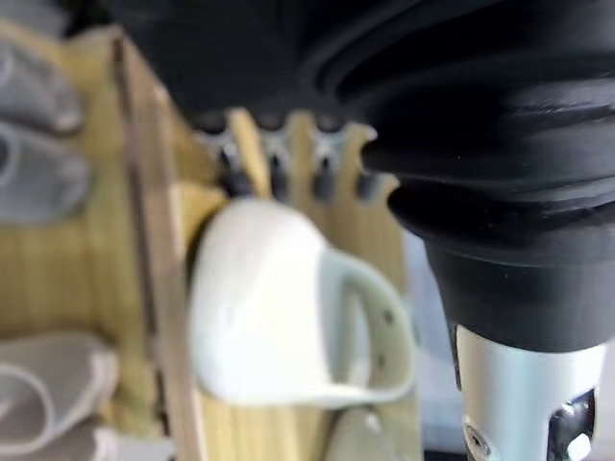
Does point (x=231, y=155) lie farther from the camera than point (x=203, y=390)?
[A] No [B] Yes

A

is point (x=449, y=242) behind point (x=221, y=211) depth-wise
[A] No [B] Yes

A

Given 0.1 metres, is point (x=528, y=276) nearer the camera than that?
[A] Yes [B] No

A

